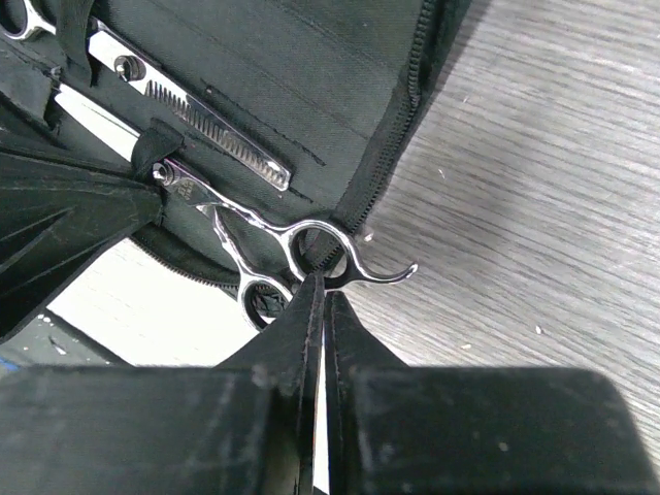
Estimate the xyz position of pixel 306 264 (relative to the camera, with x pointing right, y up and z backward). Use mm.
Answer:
(-8, -6, -160)

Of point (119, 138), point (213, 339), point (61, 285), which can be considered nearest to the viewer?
point (61, 285)

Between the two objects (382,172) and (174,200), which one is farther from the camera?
(174,200)

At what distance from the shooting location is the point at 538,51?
4.47 inches

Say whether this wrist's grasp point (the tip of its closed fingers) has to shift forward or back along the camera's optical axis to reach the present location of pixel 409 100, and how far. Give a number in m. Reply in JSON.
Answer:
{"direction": "back", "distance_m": 0.020}

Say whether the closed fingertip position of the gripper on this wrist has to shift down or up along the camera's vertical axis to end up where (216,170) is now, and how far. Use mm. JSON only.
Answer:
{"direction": "up", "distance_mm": 46}

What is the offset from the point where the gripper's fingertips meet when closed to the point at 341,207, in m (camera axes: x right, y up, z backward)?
(0.006, 0.031, 0.001)

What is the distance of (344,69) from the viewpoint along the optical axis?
13.5cm

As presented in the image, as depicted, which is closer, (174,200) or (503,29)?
(503,29)

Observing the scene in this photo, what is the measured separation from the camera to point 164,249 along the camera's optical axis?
0.613ft

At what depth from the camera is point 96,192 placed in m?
0.15

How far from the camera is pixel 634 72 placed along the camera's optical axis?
4.19 inches

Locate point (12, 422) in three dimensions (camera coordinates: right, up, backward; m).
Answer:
(-0.023, -0.013, -0.032)

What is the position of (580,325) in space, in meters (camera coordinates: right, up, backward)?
(0.075, -0.023, -0.131)

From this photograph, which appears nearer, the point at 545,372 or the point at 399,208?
the point at 545,372

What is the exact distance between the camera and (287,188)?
6.06 inches

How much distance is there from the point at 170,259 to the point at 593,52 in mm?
161

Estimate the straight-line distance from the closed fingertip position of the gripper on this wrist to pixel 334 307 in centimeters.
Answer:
2.6

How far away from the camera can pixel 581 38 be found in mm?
109

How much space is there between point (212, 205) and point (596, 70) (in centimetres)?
12.9

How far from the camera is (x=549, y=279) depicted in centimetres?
13.1

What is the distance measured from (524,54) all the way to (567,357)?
90 millimetres

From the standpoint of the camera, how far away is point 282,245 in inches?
6.20

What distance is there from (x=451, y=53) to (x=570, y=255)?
66 millimetres

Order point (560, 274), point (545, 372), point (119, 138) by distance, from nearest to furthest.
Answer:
point (545, 372)
point (560, 274)
point (119, 138)

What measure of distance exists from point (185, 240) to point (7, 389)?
15.7 cm

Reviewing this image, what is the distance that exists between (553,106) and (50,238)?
0.522ft
